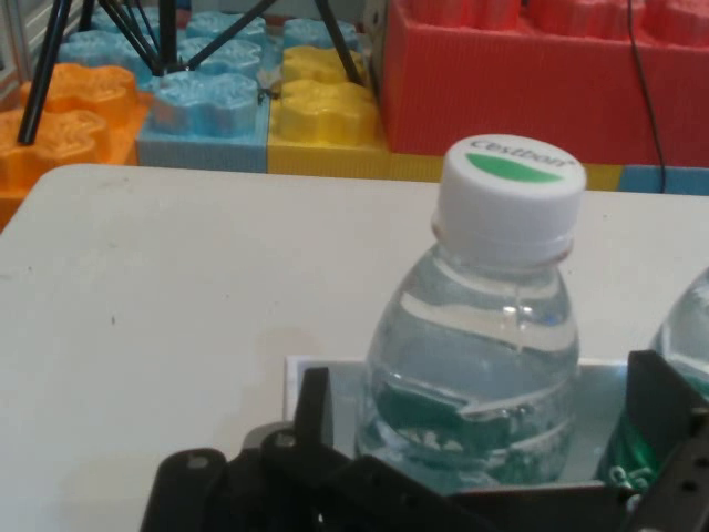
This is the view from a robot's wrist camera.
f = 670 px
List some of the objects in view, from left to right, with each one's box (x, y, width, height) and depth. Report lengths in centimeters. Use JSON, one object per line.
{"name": "black metal tripod", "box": [18, 0, 344, 145], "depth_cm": 86.0}
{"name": "blue plastic building block", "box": [59, 30, 94, 60], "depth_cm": 91.0}
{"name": "blue plastic building block", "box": [92, 7, 68, 32], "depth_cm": 105.8}
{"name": "blue plastic building block", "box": [137, 72, 132, 101], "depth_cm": 79.5}
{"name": "blue plastic building block", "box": [178, 37, 85, 42], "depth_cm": 93.3}
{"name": "blue plastic building block", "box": [186, 11, 82, 38], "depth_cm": 105.1}
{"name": "yellow plastic building block", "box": [268, 79, 122, 99], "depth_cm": 80.9}
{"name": "yellow plastic building block", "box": [281, 45, 85, 38], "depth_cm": 94.1}
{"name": "blue plastic building block", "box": [282, 19, 78, 32], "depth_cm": 106.7}
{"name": "clear plastic water bottle", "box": [356, 135, 229, 358], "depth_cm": 16.1}
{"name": "red plastic building block", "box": [381, 0, 328, 166], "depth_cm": 79.7}
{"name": "yellow plastic building block", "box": [390, 153, 54, 30], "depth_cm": 82.7}
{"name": "yellow plastic building block", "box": [584, 164, 40, 27], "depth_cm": 86.1}
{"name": "clear plastic water bottle", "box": [597, 269, 112, 221], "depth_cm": 20.1}
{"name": "blue plastic building block", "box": [618, 165, 91, 30], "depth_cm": 86.7}

